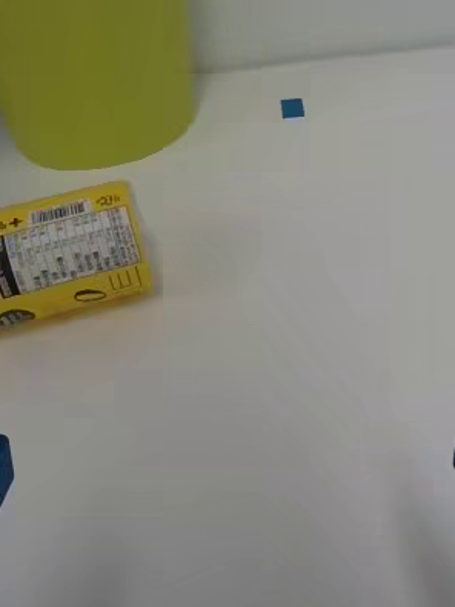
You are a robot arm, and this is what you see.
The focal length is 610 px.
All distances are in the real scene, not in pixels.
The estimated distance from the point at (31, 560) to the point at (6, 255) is 14.4 cm.
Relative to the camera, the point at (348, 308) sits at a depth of 32.5 cm.
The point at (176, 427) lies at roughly 27.9 cm from the camera.
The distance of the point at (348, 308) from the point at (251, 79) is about 33.8 cm.
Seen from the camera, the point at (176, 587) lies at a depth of 22.6 cm.
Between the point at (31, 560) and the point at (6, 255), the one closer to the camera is the point at (31, 560).
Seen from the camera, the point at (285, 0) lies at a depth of 55.5 cm.
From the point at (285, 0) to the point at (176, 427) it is 44.7 cm.
